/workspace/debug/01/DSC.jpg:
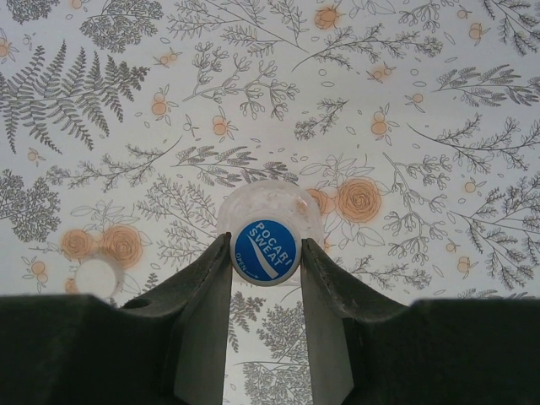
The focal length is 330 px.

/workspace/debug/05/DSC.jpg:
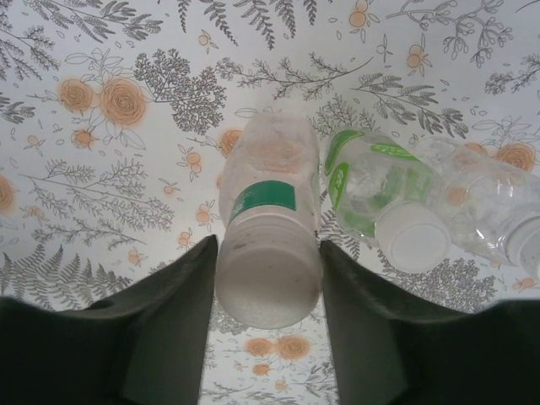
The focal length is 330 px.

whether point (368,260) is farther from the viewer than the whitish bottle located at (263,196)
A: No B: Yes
B

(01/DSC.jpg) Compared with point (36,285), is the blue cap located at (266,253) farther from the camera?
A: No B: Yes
A

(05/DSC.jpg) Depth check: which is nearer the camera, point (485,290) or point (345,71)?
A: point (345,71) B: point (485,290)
A

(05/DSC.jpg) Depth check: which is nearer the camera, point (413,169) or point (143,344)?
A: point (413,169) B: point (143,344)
B

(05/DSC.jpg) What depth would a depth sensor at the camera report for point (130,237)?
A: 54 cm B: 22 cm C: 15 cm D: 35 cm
D

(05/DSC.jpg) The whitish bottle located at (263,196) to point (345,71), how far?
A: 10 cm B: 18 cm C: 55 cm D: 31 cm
B

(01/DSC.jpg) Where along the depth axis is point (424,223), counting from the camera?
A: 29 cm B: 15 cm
A

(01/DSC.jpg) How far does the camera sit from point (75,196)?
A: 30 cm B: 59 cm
A

